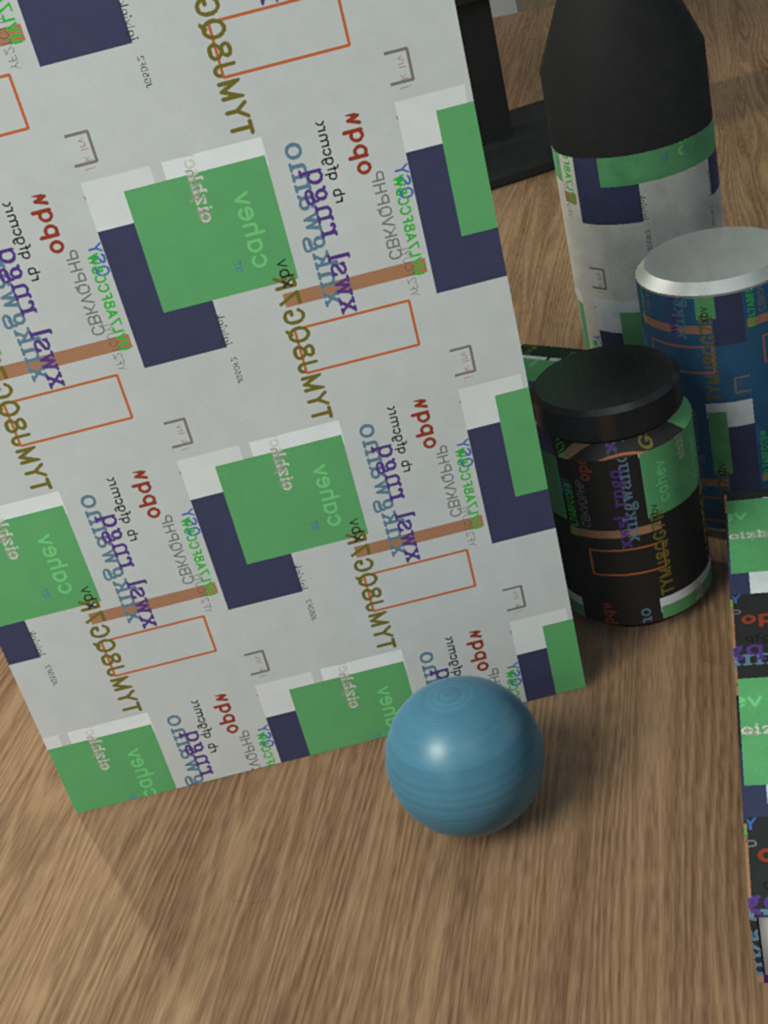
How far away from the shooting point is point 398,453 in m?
0.485

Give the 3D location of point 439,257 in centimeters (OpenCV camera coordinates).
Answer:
(1.8, -8.4, 45.1)

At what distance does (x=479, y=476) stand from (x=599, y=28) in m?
0.235

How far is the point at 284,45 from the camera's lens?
0.413m

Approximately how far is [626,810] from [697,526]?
12.9cm

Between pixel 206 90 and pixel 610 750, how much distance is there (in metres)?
0.274

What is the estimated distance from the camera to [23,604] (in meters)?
0.499

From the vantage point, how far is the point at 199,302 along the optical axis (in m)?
0.450

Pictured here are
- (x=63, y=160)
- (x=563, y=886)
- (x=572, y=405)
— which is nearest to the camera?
(x=63, y=160)

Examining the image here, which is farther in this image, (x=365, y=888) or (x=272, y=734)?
(x=272, y=734)

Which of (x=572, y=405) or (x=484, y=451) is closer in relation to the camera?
(x=484, y=451)

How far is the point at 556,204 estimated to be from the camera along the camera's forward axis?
103.2cm

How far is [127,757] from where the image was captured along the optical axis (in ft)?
1.764

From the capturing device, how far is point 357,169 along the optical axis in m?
0.434

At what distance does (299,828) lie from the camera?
0.513 m

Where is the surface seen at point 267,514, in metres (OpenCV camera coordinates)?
(-0.042, 0.001, 0.491)

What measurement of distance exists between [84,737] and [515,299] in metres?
0.474
